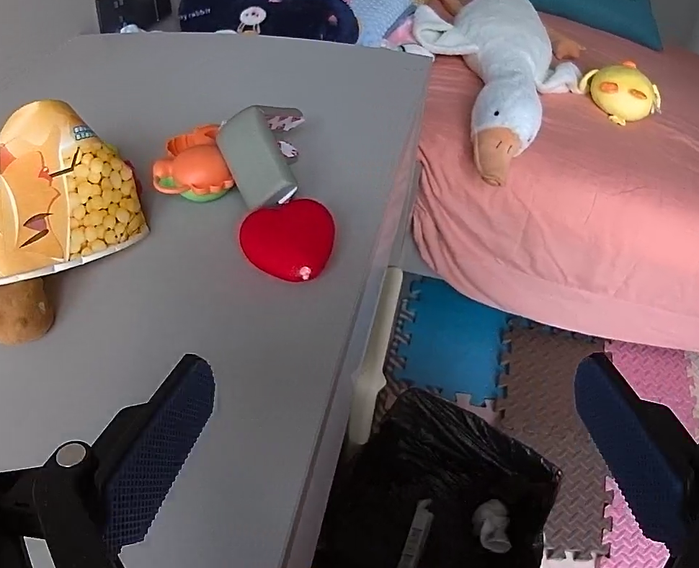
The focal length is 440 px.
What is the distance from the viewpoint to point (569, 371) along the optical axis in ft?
3.271

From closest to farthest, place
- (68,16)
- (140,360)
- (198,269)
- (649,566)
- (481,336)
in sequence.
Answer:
(140,360) < (198,269) < (68,16) < (649,566) < (481,336)

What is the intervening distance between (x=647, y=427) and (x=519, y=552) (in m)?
0.712

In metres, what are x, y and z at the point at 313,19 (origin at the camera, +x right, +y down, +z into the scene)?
(-0.062, -0.382, 0.565)

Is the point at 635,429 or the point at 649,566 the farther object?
the point at 649,566

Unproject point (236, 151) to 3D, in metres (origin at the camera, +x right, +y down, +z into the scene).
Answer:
(-0.061, -0.069, 0.226)

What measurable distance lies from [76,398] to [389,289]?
48.1 cm

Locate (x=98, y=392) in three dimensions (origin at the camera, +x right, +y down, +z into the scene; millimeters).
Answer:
(-115, 51, 175)

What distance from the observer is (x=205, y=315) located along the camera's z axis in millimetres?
205

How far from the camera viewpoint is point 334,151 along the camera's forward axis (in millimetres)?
292

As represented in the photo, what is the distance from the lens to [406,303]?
113.8 centimetres

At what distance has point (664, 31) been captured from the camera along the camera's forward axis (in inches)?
112.33

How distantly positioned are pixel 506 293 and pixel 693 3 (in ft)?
13.257

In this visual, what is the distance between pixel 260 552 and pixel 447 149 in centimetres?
77.7

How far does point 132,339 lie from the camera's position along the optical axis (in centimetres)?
19.4

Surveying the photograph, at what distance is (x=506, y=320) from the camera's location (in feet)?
3.636

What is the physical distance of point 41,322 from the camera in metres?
0.182

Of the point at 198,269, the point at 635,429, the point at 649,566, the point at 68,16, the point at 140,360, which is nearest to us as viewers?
the point at 635,429

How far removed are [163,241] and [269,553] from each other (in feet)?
0.555

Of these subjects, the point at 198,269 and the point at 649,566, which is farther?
the point at 649,566

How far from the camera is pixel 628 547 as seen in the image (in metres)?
0.711

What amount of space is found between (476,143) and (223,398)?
0.707m
